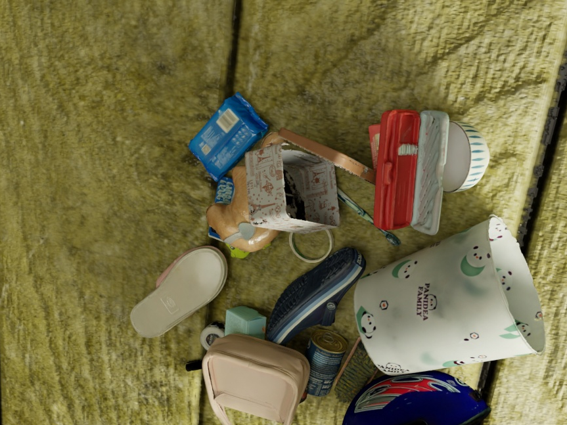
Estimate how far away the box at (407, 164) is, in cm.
98.3
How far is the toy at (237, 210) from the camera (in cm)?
111.8
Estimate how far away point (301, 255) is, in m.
1.143
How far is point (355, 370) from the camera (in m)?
1.129
